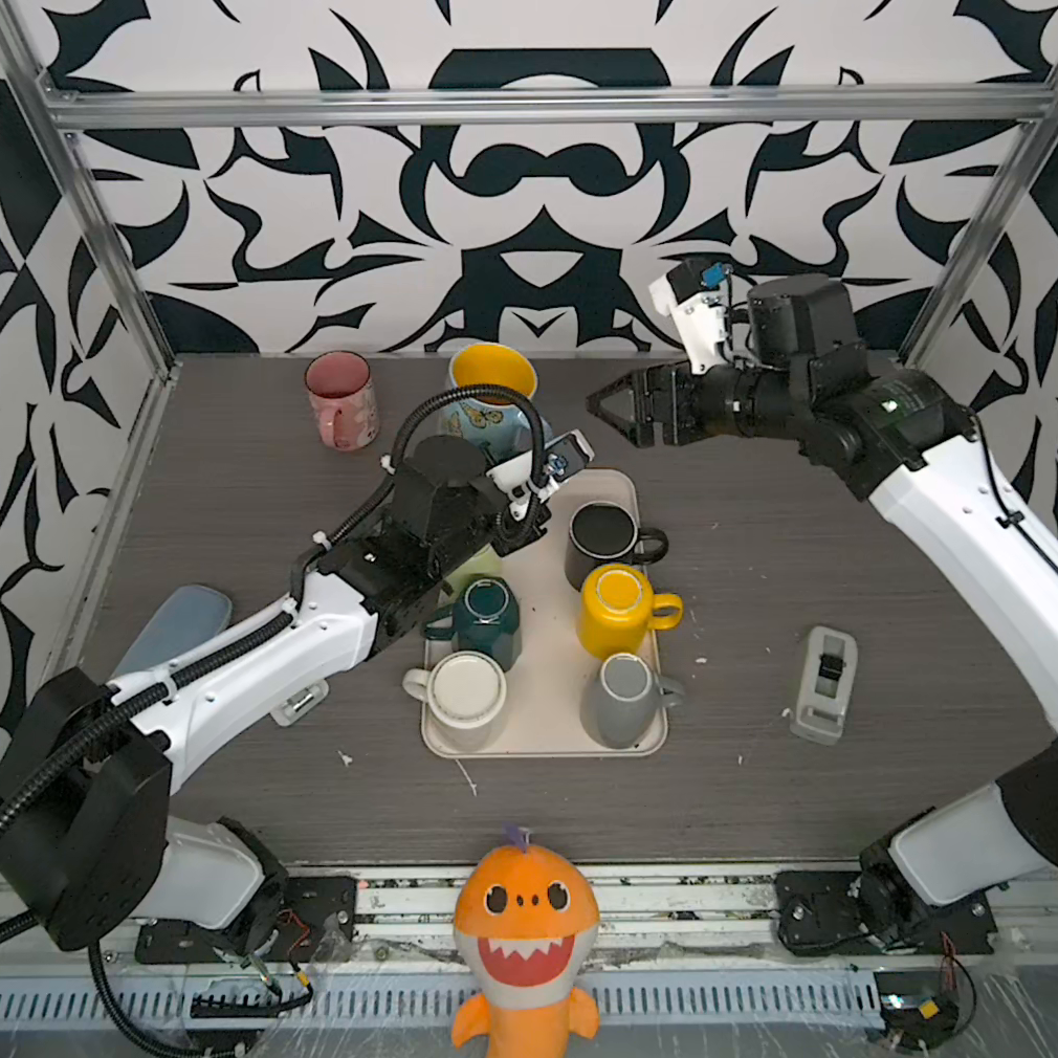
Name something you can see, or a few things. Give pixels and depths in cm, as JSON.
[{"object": "white cream mug", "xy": [463, 692], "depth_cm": 81.9}, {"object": "aluminium frame rail", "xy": [61, 108], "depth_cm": 94.3}, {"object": "yellow mug", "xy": [621, 611], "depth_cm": 85.9}, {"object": "grey mug", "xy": [619, 702], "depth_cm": 79.1}, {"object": "dark green mug", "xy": [485, 616], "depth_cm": 83.6}, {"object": "black mug", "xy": [602, 534], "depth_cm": 92.4}]
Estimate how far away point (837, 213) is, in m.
1.091
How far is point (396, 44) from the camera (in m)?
0.918
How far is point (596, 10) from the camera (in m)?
0.886
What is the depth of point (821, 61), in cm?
93.6
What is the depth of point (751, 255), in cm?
115.2
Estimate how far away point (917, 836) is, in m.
0.638
